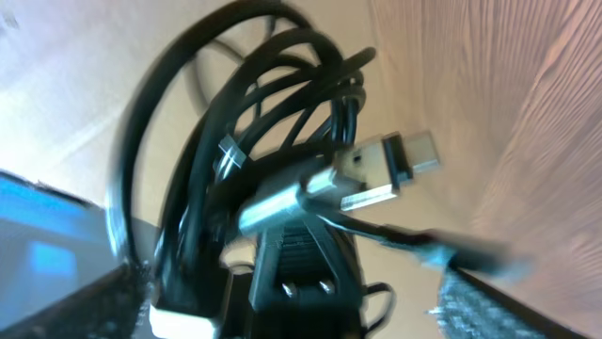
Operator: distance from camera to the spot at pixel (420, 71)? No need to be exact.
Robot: 576 mm
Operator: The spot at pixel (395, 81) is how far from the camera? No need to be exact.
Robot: 693 mm
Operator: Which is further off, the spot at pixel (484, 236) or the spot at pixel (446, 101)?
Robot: the spot at pixel (484, 236)
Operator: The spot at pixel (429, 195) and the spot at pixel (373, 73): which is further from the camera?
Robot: the spot at pixel (429, 195)
